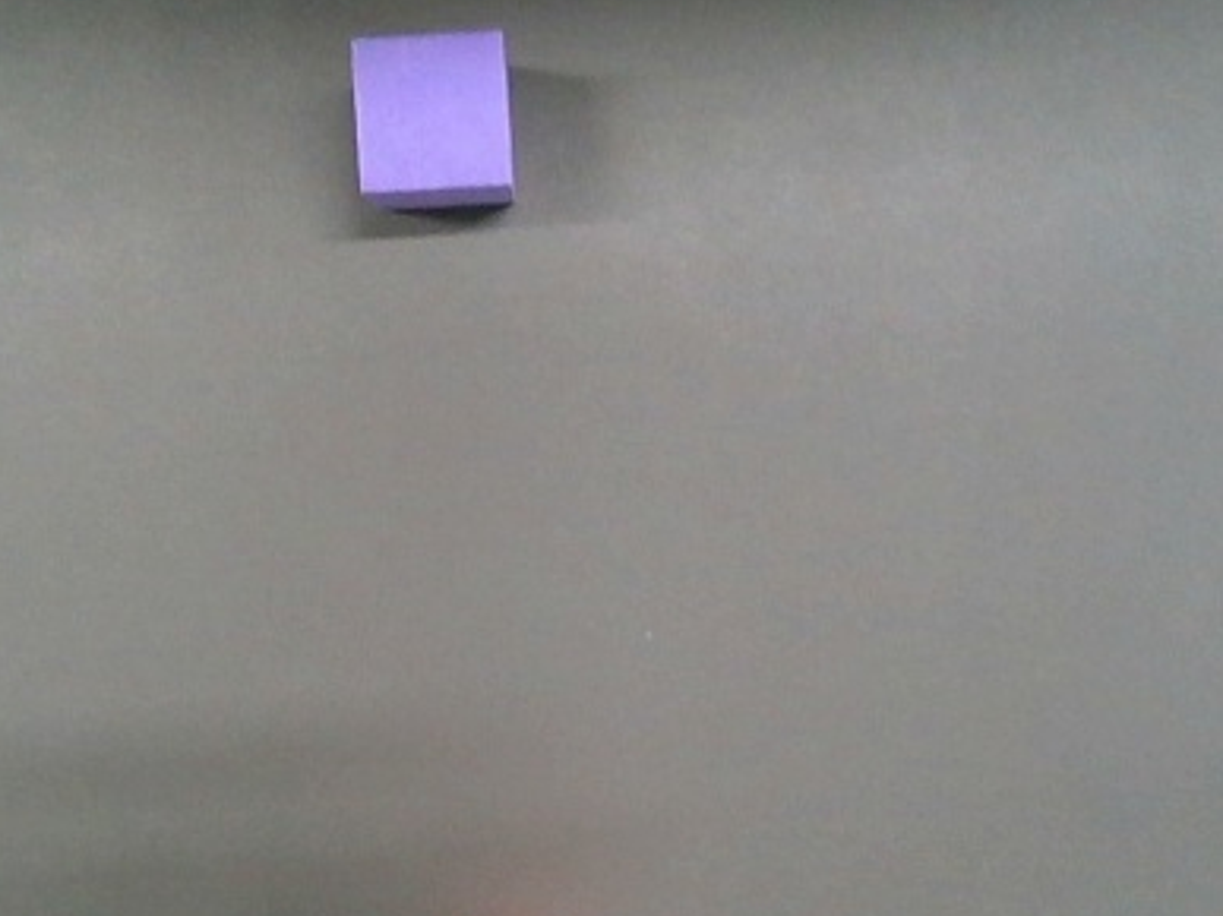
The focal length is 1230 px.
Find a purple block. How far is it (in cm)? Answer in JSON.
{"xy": [434, 121], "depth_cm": 48.9}
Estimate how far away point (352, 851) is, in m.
0.598
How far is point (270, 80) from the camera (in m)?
0.541
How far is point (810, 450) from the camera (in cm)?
56.6
